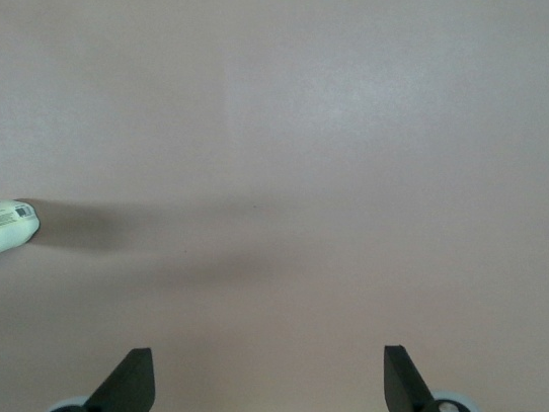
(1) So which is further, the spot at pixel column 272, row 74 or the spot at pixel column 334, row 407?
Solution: Between the spot at pixel column 272, row 74 and the spot at pixel column 334, row 407, the one lying at greater depth is the spot at pixel column 334, row 407.
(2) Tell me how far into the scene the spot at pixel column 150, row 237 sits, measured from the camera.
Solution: The spot at pixel column 150, row 237 appears at a camera distance of 65.0 cm.
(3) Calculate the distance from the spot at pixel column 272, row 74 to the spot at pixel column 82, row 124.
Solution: The spot at pixel column 272, row 74 and the spot at pixel column 82, row 124 are 30.5 cm apart.
